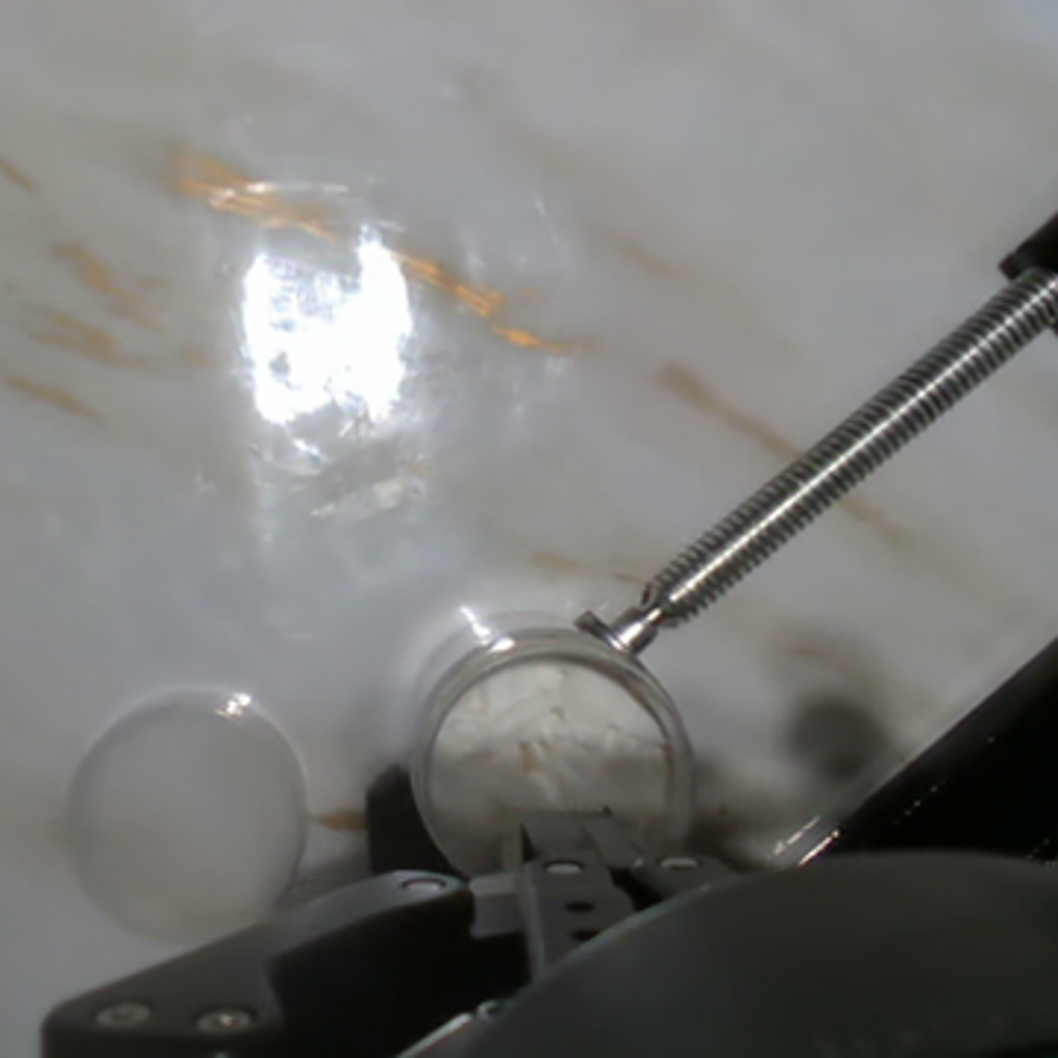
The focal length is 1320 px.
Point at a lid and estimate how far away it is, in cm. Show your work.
Pixel: (189, 809)
Edge pixels: (69, 837), (302, 790)
Size in pixels = √((302 - 69)² + (837 - 790)²) = 238 px
Actual size ≈ 6.7 cm
Distance = focal length × actual size / size in pixels = 1320 × 6.7 / 238 = 37.2 cm
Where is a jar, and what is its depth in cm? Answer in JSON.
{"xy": [551, 745], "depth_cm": 32.2}
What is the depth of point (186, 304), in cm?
37.6
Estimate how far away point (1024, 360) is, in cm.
37.3
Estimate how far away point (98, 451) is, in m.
0.38
